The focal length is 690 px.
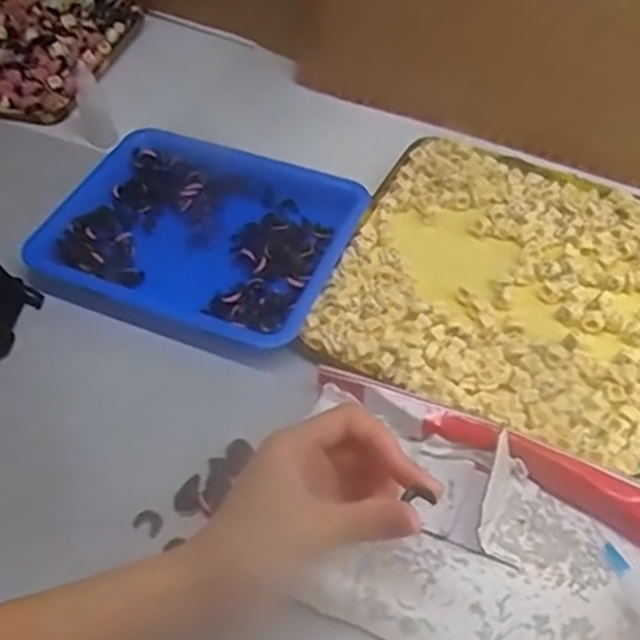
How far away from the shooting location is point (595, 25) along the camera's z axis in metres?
0.528

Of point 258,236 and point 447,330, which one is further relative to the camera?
point 258,236

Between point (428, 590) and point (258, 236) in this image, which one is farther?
point (258, 236)

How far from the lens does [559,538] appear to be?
392 mm

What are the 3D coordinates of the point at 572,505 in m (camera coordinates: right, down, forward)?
(0.145, 0.106, 0.403)

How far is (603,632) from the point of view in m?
0.361

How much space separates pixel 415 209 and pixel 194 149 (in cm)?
18.9

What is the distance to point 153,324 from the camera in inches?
18.35

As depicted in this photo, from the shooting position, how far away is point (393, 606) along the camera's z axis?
36.8 cm

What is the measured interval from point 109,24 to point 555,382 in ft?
1.811

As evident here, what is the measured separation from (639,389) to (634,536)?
95 millimetres

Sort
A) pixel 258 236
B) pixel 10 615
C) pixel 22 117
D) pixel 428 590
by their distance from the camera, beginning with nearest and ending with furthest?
pixel 10 615 → pixel 428 590 → pixel 258 236 → pixel 22 117

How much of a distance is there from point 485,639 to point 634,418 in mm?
164

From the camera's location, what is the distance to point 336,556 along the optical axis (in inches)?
14.95

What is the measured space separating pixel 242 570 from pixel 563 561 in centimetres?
18.2

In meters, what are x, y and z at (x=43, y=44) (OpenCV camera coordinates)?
(-0.264, -0.262, 0.654)

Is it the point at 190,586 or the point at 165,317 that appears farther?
the point at 165,317

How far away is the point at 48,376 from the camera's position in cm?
46.4

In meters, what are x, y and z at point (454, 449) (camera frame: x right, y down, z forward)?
(0.079, 0.076, 0.412)

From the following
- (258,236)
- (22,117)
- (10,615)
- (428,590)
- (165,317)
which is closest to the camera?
(10,615)

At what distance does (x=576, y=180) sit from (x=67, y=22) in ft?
1.661

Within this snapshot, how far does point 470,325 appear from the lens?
47.2 cm

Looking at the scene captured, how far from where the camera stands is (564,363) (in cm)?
45.5
